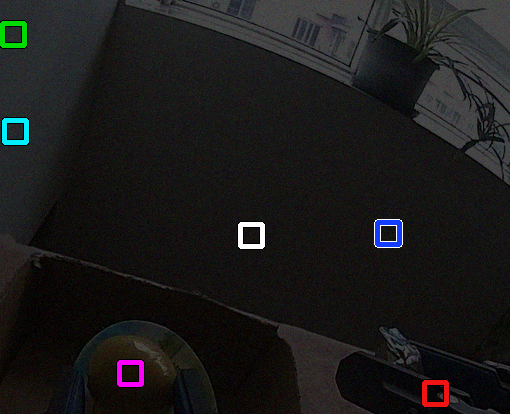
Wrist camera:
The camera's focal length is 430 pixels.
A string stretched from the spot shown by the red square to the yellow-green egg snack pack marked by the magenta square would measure 9.3 cm.
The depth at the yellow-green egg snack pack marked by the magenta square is 10.5 cm.
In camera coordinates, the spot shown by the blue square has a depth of 86.0 cm.
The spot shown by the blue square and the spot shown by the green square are 76.7 cm apart.
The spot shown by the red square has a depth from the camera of 11.6 cm.
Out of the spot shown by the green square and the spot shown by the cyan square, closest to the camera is the spot shown by the green square.
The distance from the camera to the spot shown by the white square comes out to 82.6 cm.
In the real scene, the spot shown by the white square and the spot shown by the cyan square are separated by 54.3 cm, point to point.
